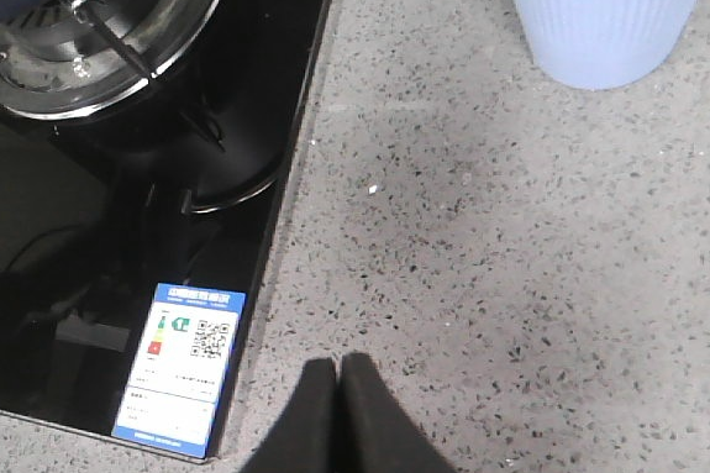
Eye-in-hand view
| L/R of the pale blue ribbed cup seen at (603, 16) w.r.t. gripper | right |
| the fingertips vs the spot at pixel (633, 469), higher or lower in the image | higher |
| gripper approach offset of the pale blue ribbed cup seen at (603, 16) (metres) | 0.11 |
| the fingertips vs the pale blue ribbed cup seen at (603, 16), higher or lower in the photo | lower |
